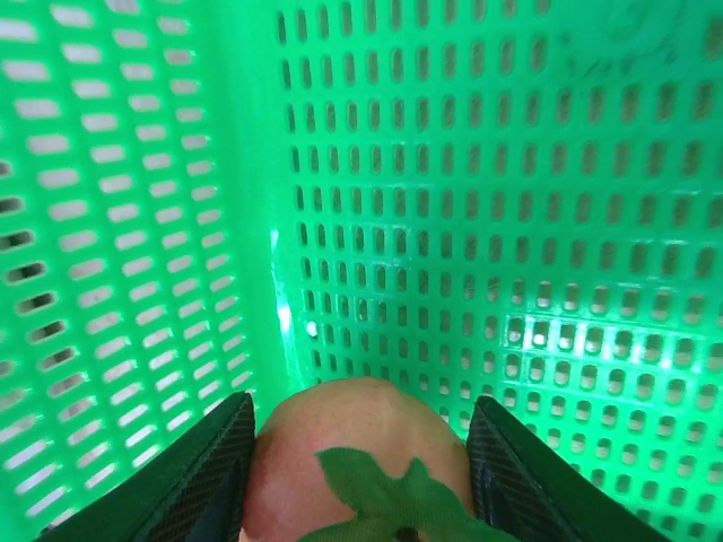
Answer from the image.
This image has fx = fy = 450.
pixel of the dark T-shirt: Not visible
the surface at column 246, row 239 z-depth: 14 cm
depth at the surface at column 49, row 419: 10 cm
